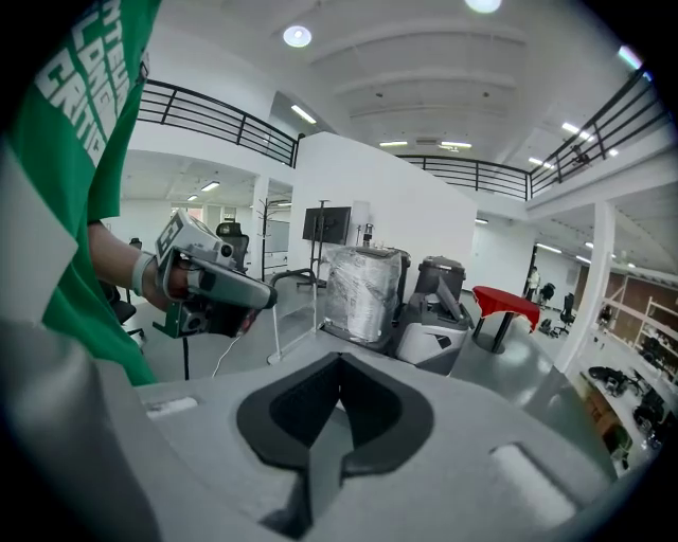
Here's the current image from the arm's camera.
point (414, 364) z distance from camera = 122 centimetres
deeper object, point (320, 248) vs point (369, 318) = Point (320, 248)
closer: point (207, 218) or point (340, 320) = Point (340, 320)
